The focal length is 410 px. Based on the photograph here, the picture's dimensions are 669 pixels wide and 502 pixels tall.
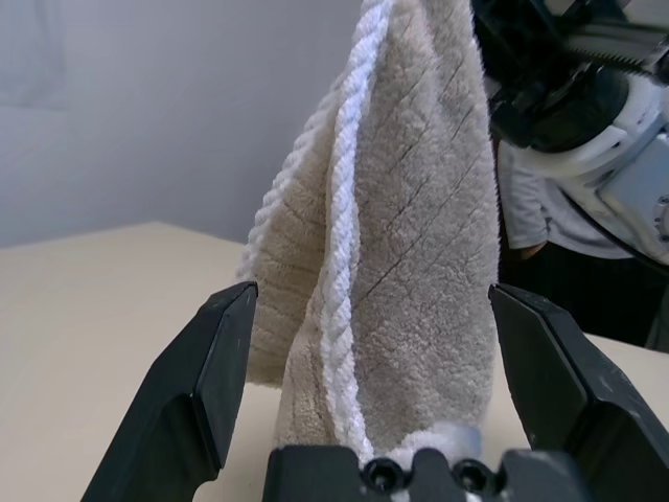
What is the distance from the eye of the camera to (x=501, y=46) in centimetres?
18.6

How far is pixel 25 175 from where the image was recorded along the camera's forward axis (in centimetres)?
85.2

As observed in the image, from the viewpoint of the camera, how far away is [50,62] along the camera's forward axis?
2.733 ft

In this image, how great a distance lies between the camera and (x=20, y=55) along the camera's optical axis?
792 mm

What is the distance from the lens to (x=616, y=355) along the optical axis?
61.6 centimetres

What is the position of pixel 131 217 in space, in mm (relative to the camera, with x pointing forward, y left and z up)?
(1053, 524, 102)

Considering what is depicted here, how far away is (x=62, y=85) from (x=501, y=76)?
0.975 meters

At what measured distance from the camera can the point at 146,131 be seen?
1.035 meters

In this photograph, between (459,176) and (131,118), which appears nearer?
(459,176)

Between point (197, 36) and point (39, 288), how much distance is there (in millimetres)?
769

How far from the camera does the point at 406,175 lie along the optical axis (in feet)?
0.518

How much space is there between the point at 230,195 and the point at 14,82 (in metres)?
0.611

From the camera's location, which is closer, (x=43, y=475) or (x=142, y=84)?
(x=43, y=475)

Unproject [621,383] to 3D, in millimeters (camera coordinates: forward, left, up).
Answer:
(77, -53, -24)

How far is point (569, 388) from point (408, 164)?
0.100 meters

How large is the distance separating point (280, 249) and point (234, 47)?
47.14 inches

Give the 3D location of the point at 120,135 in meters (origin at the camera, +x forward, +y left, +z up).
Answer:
(0.986, 0.518, 0.293)

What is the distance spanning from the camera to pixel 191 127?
1.136m

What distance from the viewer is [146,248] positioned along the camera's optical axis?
87.0 centimetres

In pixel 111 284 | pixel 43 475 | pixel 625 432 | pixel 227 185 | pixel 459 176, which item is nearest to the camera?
pixel 625 432

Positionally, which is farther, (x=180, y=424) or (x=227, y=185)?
(x=227, y=185)

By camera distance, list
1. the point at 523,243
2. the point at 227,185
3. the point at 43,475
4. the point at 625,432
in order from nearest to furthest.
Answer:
the point at 625,432, the point at 43,475, the point at 523,243, the point at 227,185

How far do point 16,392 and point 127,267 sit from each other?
371mm
